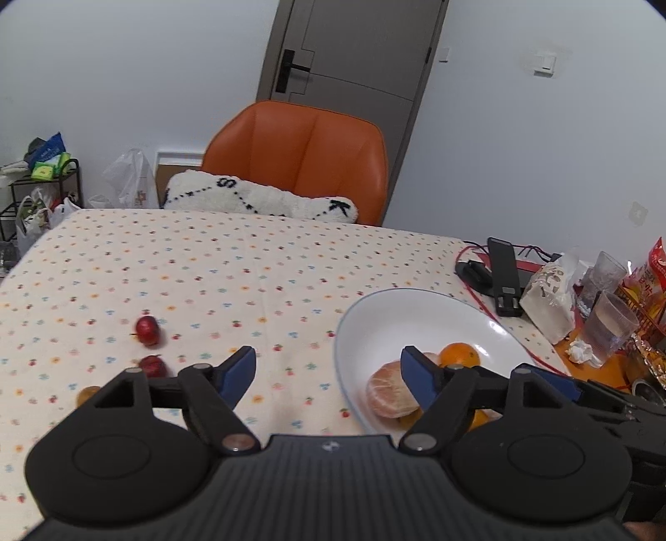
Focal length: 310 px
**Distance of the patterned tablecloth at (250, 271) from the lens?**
34 cm from the camera.

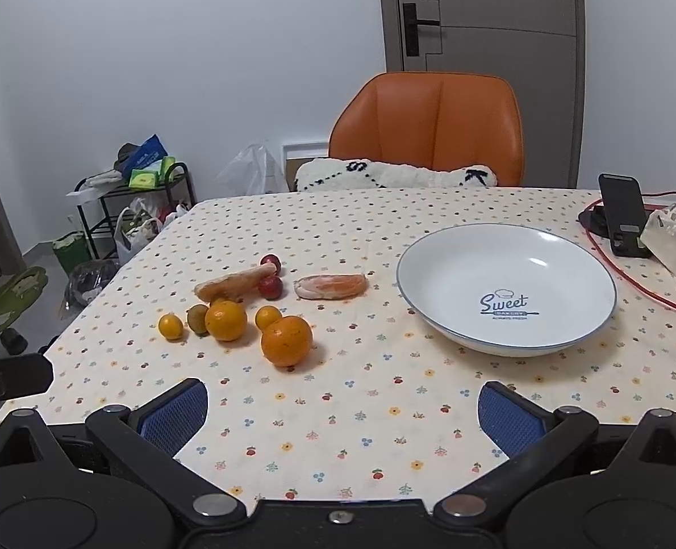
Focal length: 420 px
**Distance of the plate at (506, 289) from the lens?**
40 cm from the camera.

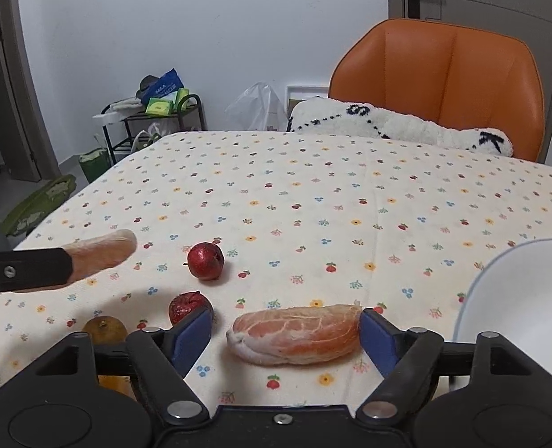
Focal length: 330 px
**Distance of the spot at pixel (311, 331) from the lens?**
15 cm from the camera.

